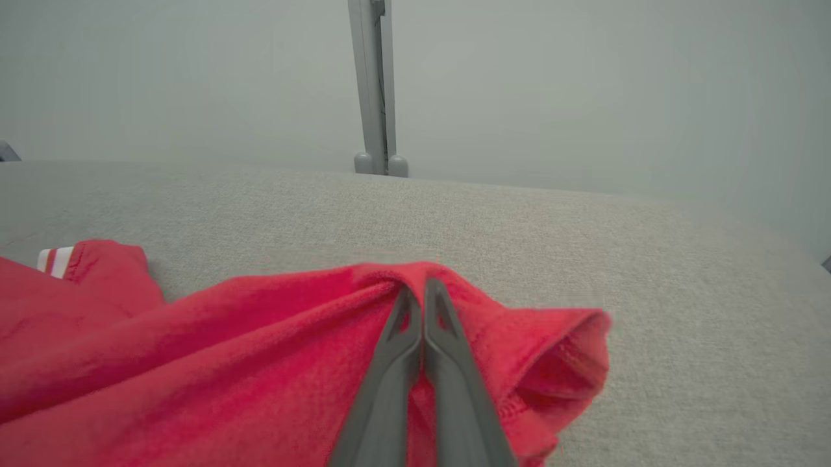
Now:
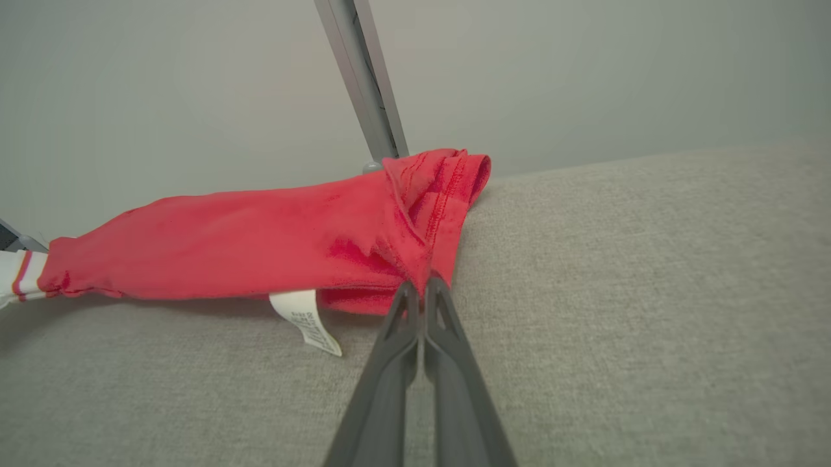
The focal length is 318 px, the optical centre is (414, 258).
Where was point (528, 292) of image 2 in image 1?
[456, 235]
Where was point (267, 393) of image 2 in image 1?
[296, 255]
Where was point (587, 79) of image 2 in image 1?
[537, 128]
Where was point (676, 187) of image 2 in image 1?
[552, 204]
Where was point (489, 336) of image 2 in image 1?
[430, 249]
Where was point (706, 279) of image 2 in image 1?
[545, 245]
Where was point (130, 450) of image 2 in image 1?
[197, 272]
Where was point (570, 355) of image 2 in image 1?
[469, 262]
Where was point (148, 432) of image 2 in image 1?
[210, 265]
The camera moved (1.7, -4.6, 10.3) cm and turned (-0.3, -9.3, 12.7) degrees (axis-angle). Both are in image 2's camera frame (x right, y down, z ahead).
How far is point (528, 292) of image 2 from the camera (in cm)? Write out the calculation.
Match in image 1: (456, 235)
Lens distortion: small
Without the rotation = (456, 235) rotated by (0.3, 9.3, -12.7) degrees = (503, 218)
Disparity in y = 218 - 292 = -74 px
Pixels from centre = 218 - 258 = -40 px
Depth = (focal length * move down - pixels from centre * move ahead) / disparity = (318 * (-4.6) - (-40) * 10.3) / (-74) = (-1462.8 - (-412)) / (-74) = -1050.8 / (-74) = 14.2 cm
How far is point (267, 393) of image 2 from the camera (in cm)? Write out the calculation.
Match in image 1: (296, 255)
Lens distortion: small
Without the rotation = (296, 255) rotated by (0.3, 9.3, -12.7) degrees = (353, 273)
Disparity in y = 273 - 393 = -120 px
Pixels from centre = 273 - 258 = 15 px
Depth = (focal length * move down - pixels from centre * move ahead) / disparity = (318 * (-4.6) - 15 * 10.3) / (-120) = (-1462.8 - 154.5) / (-120) = -1617.3 / (-120) = 13.5 cm
